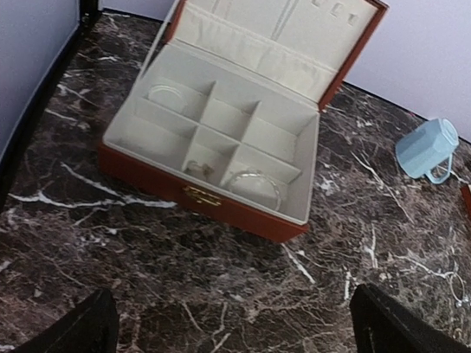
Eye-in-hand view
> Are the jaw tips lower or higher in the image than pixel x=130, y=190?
lower
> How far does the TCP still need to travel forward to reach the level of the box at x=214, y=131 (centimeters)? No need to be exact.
approx. 26 cm
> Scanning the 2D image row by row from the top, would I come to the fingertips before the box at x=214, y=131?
no
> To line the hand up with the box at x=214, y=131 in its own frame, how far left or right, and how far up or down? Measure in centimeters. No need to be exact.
left: 2 cm, then down: 3 cm
